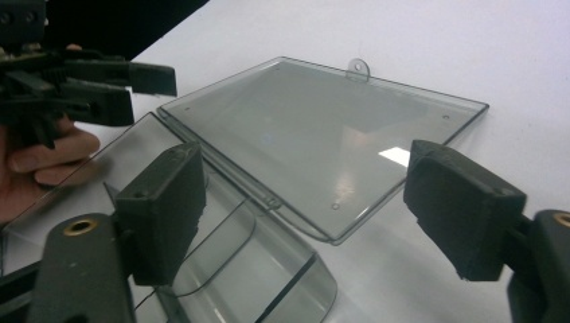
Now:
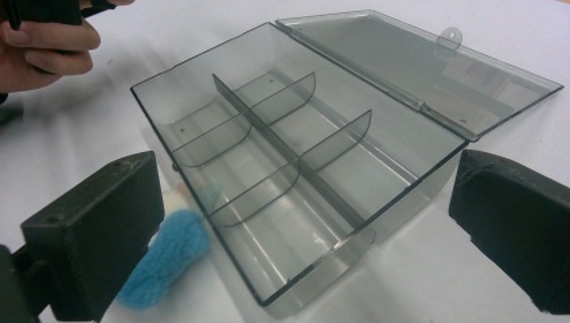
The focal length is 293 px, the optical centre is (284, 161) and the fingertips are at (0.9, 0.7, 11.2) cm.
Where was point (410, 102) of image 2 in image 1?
[261, 200]
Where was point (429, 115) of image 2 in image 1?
[275, 217]
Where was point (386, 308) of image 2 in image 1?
out of view
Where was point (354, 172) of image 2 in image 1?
[243, 281]
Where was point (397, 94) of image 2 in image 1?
[249, 191]
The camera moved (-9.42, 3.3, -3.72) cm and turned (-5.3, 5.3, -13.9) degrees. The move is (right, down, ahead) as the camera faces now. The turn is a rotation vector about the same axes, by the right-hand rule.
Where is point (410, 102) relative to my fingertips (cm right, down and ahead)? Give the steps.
Same point in image 1: (261, 200)
Lens distortion: small
With the camera's turn undone = (261, 200) rotated by (5.3, -5.3, 13.9) degrees = (228, 163)
Parallax in x = 228 - 410 = -182 px
Pixels from centre = 228 - 284 = -56 px
Depth = (focal length * move right - pixels from centre * move ahead) / parallax = (293 * (-9.42) - (-56) * (-3.72)) / (-182) = (-2760.06 - 208.32) / (-182) = -2968.38 / (-182) = 16.3 cm
Right of the camera = (x - centre x) * depth / focal length = (410 - 284) * 16.3 / 293 = 7.0 cm
Down from the camera = (y - centre y) * depth / focal length = (102 - 161) * 16.3 / 293 = -3.3 cm
From the fingertips = (right, down, depth) - fingertips = (7.0, -3.3, 16.3) - (0.9, 0.7, 11.2) = (6.1, -4.0, 5.1) cm
Between the fingers? no
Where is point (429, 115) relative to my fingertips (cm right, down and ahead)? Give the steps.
Same point in image 1: (275, 217)
Lens distortion: small
With the camera's turn undone = (275, 217) rotated by (5.3, -5.3, 13.9) degrees = (238, 183)
Parallax in x = 238 - 429 = -191 px
Pixels from centre = 238 - 284 = -46 px
Depth = (focal length * move right - pixels from centre * move ahead) / parallax = (293 * (-9.42) - (-46) * (-3.72)) / (-191) = (-2760.06 - 171.12) / (-191) = -2931.18 / (-191) = 15.3 cm
Right of the camera = (x - centre x) * depth / focal length = (429 - 284) * 15.3 / 293 = 7.6 cm
Down from the camera = (y - centre y) * depth / focal length = (115 - 161) * 15.3 / 293 = -2.4 cm
From the fingertips = (right, down, depth) - fingertips = (7.6, -2.4, 15.3) - (0.9, 0.7, 11.2) = (6.7, -3.1, 4.1) cm
Between the fingers? no
